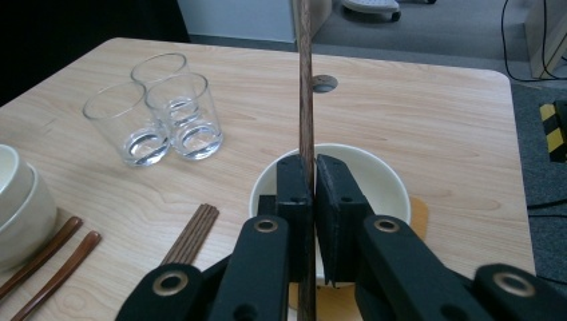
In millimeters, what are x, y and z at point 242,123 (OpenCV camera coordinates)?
(-55, -51, 405)

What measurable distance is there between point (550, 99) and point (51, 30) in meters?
2.111

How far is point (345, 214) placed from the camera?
7.5cm

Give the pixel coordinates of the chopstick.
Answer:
[306,100]

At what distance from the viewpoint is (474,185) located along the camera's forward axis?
11.49 inches

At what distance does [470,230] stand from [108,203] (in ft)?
1.251

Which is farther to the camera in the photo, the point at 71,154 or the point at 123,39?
the point at 123,39

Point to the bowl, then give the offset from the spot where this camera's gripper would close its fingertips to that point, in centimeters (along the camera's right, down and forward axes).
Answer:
(373, 175), offset (6.9, 0.7, 13.6)

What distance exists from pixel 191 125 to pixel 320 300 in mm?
226

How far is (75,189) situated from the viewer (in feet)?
1.192

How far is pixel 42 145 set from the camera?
43.7cm

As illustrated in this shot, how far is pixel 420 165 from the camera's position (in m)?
0.318

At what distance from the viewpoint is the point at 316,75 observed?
46.3cm

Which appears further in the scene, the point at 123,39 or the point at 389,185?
the point at 123,39

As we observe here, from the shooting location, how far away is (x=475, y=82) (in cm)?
40.1

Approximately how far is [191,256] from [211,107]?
16.8cm

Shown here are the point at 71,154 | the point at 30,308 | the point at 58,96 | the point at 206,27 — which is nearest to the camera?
the point at 30,308

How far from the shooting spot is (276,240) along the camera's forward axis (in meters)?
0.065

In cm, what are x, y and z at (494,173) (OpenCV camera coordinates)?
(21.9, 1.3, 29.8)
